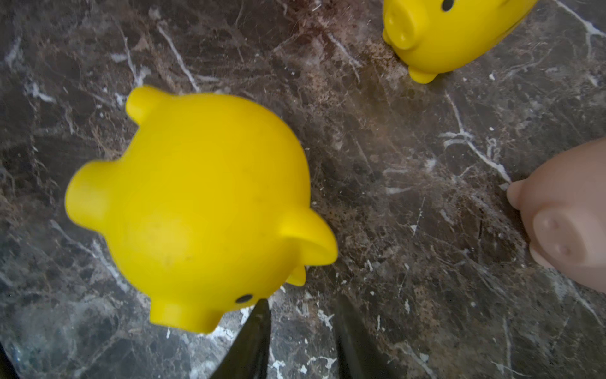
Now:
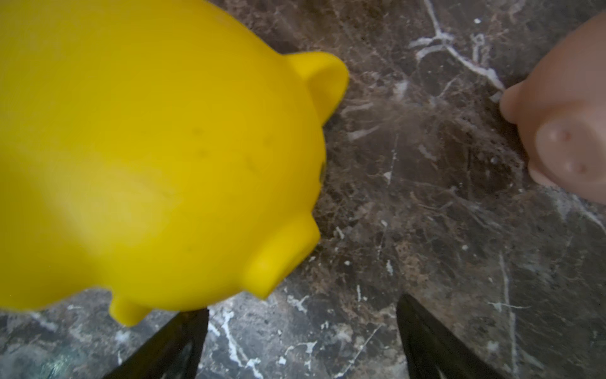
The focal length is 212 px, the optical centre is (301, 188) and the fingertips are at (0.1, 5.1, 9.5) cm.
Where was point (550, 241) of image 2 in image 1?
[548, 317]
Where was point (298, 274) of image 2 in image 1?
[330, 292]
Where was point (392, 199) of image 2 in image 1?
[415, 248]
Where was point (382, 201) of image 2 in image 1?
[407, 247]
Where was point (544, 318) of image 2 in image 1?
out of view
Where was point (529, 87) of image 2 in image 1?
[529, 184]
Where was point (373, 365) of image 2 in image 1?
out of view
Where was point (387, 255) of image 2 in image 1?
[406, 295]
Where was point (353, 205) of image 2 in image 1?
[383, 245]
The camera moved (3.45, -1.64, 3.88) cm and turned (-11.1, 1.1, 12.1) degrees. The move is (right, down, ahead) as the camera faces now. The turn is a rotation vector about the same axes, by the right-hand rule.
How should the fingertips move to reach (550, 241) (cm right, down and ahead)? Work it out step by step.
Match in image 1: (548, 317)
Lens distortion: small, but non-square pixels can throw off triangulation
Depth ≈ 15.6 cm
Right of the camera ≈ 18.4 cm
Down from the camera ≈ 3.6 cm
Offset = (right, down, depth) - fingertips = (18.4, 3.6, 15.6) - (0.1, 5.1, 9.5) = (18.3, -1.5, 6.1) cm
Between the fingers? no
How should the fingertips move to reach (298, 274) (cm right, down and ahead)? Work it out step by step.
Match in image 1: (330, 292)
Lens distortion: small
Corrected for the turn = (330, 292) rotated by (11.1, -1.1, -12.1) degrees = (340, 238)
Disparity in x = 340 - 298 = 42 px
Pixels from centre = 340 - 301 = 39 px
Depth = (focal length · move right - pixels from centre · move ahead) / disparity = (212 · 3.45 - 39 · 3.88) / 42 = (731.4 - 151.32) / 42 = 580.08 / 42 = 13.8 cm
Right of the camera ≈ -0.2 cm
Down from the camera ≈ 5.2 cm
Offset = (right, down, depth) - fingertips = (-0.2, 5.2, 13.8) - (0.1, 5.1, 9.5) = (-0.3, 0.1, 4.3) cm
Between the fingers? no
